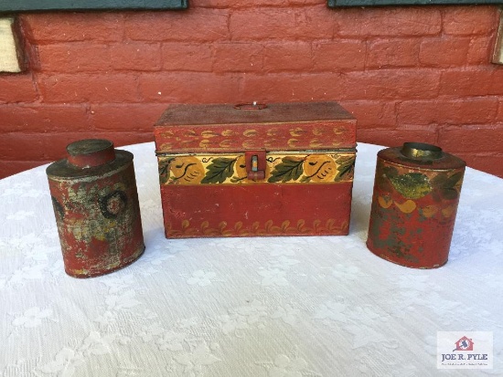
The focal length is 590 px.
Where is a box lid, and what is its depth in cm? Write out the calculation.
Location: (254, 128)
Endpoints: (154, 130), (355, 126)
Span in the image = √((355 − 154)² + (130 − 126)²) = 201 px
Actual span ≈ 24.9 cm
Depth = focal length × actual span ÷ span in the image = 590 × 24.9 ÷ 201 = 73.1 cm
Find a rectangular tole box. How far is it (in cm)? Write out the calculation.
Location: (255, 170)
Endpoints: (160, 172), (352, 168)
Span in the image = √((352 − 160)² + (172 − 168)²) = 192 px
Actual span ≈ 24.3 cm
Depth = focal length × actual span ÷ span in the image = 590 × 24.3 ÷ 192 = 74.7 cm
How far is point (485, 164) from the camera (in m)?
1.21
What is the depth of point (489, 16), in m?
1.08
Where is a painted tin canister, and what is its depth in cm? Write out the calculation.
Location: (96, 208)
Endpoints: (89, 139), (103, 274)
Span in the image = √((103 − 89)² + (274 − 139)²) = 136 px
Actual span ≈ 15.5 cm
Depth = focal length × actual span ÷ span in the image = 590 × 15.5 ÷ 136 = 67.2 cm
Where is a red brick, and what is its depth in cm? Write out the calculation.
Location: (389, 22)
Endpoints: (336, 22), (441, 20)
Span in the image = √((441 − 336)² + (22 − 20)²) = 105 px
Actual span ≈ 19.3 cm
Depth = focal length × actual span ÷ span in the image = 590 × 19.3 ÷ 105 = 108.4 cm
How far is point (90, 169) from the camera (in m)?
0.67
